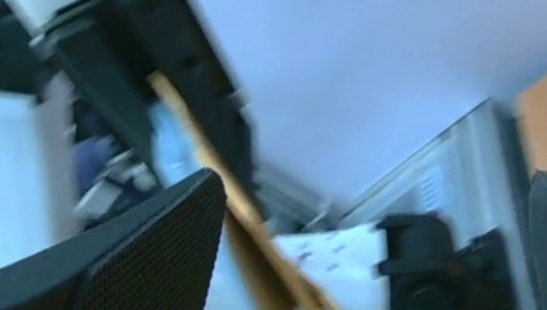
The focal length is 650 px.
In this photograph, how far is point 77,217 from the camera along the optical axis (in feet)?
1.753

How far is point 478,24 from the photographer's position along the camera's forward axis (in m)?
0.730

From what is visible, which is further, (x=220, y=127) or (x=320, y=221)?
(x=320, y=221)

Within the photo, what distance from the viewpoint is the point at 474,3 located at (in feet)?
2.341

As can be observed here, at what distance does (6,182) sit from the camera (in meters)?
0.485

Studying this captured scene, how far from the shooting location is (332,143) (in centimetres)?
88.9

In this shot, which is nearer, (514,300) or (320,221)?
(514,300)

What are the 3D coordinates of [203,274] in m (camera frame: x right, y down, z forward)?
(-0.013, 0.024, 0.138)

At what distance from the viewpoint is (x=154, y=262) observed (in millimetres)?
114

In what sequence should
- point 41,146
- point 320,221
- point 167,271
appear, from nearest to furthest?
point 167,271, point 41,146, point 320,221

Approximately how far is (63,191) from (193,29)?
222 mm

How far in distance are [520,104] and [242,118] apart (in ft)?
1.696

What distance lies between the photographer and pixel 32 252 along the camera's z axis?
0.524 meters

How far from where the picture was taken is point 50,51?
320mm

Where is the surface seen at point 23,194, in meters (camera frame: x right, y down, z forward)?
(-0.168, 0.026, 0.492)

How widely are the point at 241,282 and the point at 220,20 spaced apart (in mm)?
559

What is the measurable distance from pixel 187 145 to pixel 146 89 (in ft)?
0.132

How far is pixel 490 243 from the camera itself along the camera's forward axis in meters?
0.653

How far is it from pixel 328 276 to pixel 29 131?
0.819ft

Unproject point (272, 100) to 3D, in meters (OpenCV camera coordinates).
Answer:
(0.002, -0.072, 0.853)

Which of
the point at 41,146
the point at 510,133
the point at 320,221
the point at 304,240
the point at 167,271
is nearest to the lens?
the point at 167,271

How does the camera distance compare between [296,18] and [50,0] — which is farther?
[296,18]

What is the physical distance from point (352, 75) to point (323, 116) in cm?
7.6
